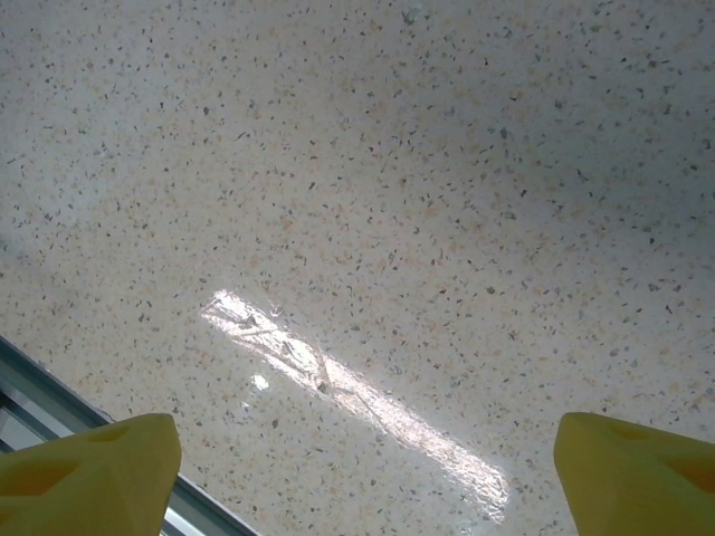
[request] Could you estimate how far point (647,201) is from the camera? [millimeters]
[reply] I'd say 193 millimeters.
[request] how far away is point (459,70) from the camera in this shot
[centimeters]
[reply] The camera is 20.5 centimeters from point (459,70).
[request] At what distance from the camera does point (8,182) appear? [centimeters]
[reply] Estimated at 26.9 centimeters.
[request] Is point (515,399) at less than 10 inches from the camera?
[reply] yep
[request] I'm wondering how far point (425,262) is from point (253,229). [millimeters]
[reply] ~94 millimeters
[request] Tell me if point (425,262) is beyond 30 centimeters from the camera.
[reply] nope
